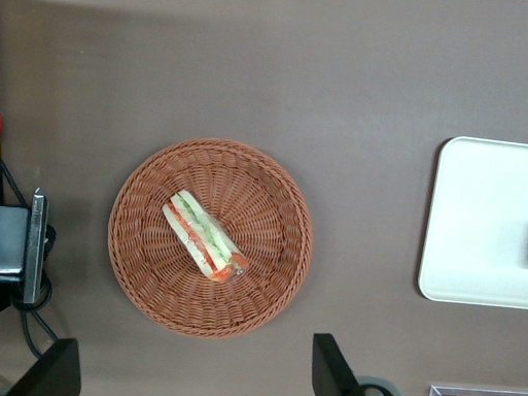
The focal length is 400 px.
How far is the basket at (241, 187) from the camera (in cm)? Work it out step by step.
Actual span ≈ 29.2 cm
Edge pixels: (108, 238), (311, 238)
Apparent span = 311 - 108 = 203 px
Distance = focal length * actual span / apparent span = 400 * 29.2 / 203 = 57.5 cm
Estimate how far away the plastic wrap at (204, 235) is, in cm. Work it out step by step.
Actual span ≈ 5.3 cm
Edge pixels: (188, 249), (219, 224)
Apparent span = sqrt((219 - 188)^2 + (249 - 224)^2) = 40 px
Distance = focal length * actual span / apparent span = 400 * 5.3 / 40 = 53.0 cm
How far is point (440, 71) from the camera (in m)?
0.606
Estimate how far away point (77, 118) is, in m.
0.601
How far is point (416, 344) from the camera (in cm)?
66.6
